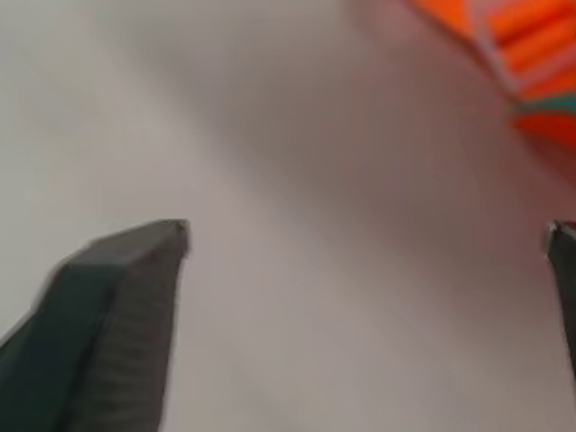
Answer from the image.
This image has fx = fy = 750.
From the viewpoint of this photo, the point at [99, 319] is 0.069 meters away.
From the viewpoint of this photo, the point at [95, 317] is 0.069 meters away.
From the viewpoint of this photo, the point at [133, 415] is 0.075 meters away.
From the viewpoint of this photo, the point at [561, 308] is 0.096 meters away.
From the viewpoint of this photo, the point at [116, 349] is 0.071 meters away.
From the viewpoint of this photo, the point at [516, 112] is 0.225 meters away.
